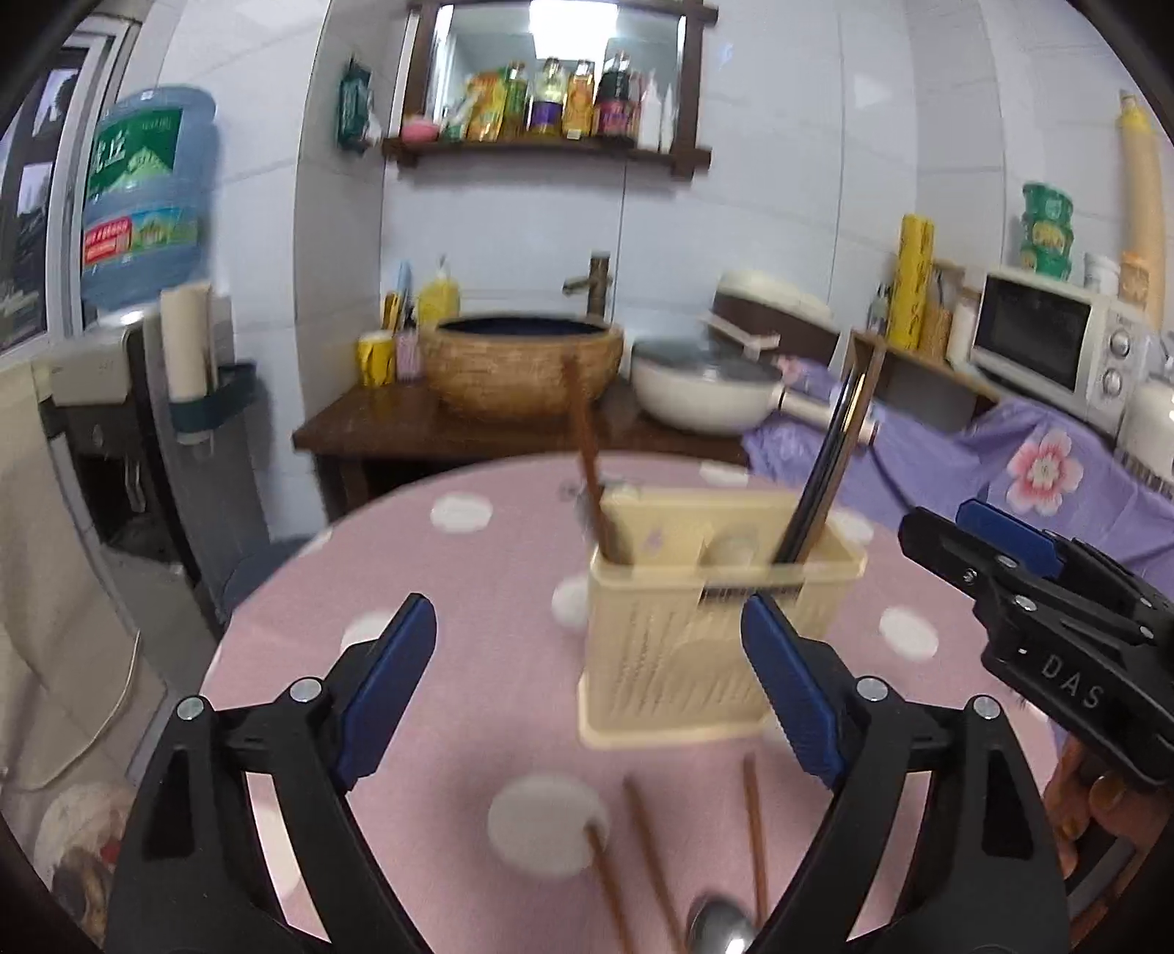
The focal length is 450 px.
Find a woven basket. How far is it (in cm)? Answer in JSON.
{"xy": [486, 376], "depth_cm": 68.2}
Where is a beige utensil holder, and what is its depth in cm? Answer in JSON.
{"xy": [666, 674], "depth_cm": 22.1}
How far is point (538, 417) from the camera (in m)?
0.747
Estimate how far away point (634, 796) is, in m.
0.222
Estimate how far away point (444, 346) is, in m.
0.683
